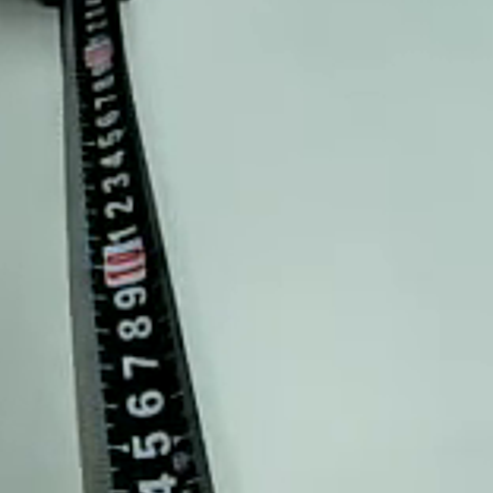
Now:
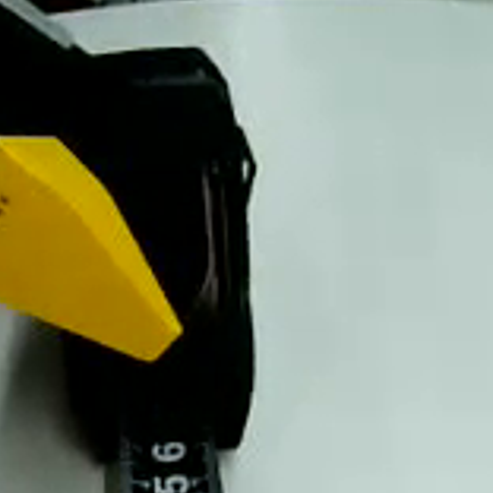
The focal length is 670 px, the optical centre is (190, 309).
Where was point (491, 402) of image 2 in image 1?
out of view
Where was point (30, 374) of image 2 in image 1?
out of view
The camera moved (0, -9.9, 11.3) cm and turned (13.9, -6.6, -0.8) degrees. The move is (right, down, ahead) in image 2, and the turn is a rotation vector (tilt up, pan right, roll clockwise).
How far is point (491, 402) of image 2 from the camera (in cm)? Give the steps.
In image 1: out of view, so can't triangulate
Depth by eye ≈ 18.1 cm
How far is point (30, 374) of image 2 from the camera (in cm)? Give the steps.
In image 1: out of view, so can't triangulate
Depth by eye ≈ 20.3 cm
